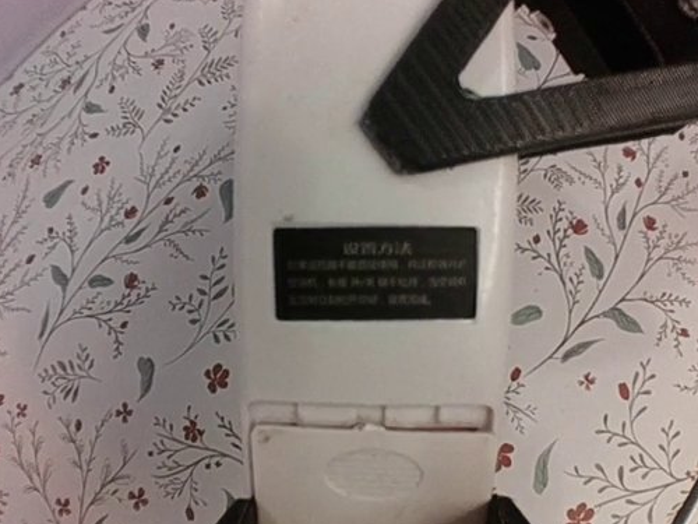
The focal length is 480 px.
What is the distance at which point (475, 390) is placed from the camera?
8.3cm

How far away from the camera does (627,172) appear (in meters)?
0.296

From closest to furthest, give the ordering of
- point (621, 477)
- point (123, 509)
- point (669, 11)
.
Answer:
point (669, 11), point (621, 477), point (123, 509)

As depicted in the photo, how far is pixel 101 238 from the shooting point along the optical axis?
1.037ft

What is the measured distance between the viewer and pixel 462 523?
84 mm

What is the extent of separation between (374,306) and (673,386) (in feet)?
0.855

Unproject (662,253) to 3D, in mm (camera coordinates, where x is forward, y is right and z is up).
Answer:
(272, 210, 7)

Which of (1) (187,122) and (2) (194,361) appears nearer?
(2) (194,361)

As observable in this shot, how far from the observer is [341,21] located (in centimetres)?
7.9

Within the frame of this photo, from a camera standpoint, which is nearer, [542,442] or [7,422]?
[542,442]

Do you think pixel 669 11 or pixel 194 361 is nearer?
pixel 669 11

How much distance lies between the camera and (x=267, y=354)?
0.085 meters

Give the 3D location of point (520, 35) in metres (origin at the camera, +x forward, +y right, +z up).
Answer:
(0.350, 0.140, 0.190)

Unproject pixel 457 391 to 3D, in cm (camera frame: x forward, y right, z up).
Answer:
(8.3, 2.0, -2.4)

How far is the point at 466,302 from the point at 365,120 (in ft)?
0.119

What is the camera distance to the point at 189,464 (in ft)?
0.833

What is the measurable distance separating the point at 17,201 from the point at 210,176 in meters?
0.188

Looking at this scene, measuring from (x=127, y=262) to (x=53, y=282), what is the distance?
0.220 feet

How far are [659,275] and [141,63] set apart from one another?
44.8cm

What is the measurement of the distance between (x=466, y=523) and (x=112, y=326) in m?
0.276

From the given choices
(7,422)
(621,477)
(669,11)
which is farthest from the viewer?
(7,422)

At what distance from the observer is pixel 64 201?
0.333 meters

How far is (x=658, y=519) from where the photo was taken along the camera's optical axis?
0.698 feet
